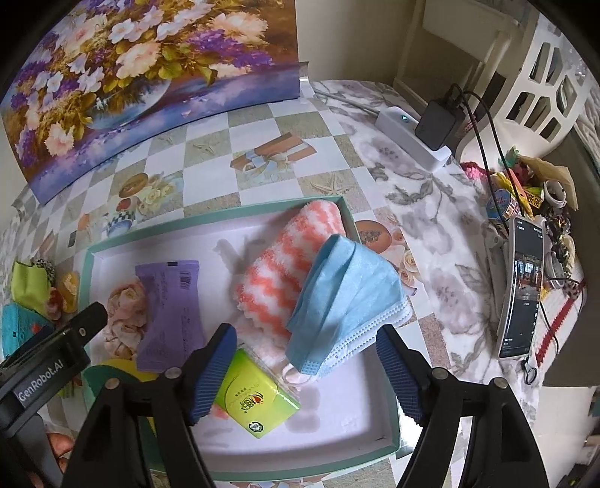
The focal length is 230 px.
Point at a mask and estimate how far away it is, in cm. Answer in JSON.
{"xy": [345, 297], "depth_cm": 12.9}
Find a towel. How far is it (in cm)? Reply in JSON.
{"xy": [278, 263], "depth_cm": 16.7}
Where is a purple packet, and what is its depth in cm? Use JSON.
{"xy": [171, 308], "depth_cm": 16.2}
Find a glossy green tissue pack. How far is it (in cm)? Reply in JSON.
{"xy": [255, 402], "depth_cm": 14.0}
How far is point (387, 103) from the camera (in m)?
0.325
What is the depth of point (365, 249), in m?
0.132
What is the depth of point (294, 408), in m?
0.144
